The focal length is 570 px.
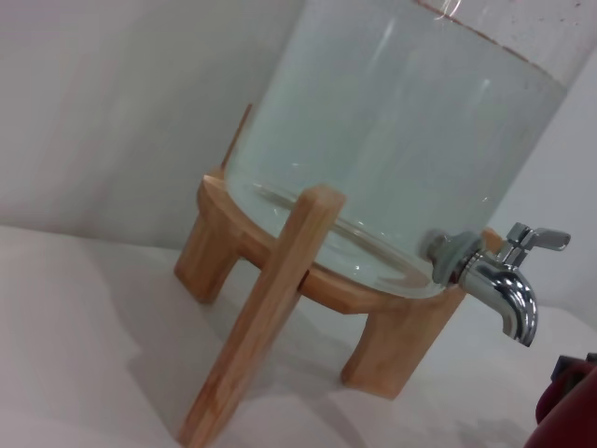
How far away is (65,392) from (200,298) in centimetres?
13.8

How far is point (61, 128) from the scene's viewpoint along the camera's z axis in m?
0.359

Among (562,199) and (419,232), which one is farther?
(562,199)

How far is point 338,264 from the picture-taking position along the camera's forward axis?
280mm

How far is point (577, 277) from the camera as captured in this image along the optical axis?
2.692 ft

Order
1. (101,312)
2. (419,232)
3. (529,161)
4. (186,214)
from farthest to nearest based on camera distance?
1. (529,161)
2. (186,214)
3. (101,312)
4. (419,232)

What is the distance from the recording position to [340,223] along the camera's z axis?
30.0 cm

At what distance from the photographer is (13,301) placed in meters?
0.307

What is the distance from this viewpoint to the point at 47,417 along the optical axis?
25.0cm

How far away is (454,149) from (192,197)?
0.226m

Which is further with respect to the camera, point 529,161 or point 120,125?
point 529,161

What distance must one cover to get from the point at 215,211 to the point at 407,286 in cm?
10.6

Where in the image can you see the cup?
(574,421)

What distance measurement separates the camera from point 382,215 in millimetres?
292

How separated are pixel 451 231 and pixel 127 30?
0.224 m

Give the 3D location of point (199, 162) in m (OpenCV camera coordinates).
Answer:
(-0.069, -0.047, 0.422)

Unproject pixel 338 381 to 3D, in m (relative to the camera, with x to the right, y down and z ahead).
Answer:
(0.031, 0.106, 0.390)

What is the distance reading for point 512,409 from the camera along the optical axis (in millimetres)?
476
